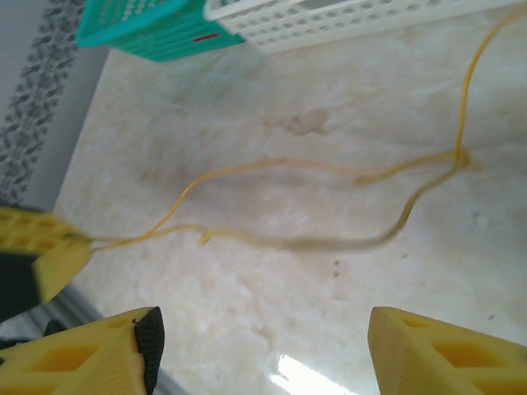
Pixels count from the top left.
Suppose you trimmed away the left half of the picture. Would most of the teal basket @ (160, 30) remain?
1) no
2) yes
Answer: 1
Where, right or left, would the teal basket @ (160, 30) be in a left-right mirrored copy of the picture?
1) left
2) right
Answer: 2
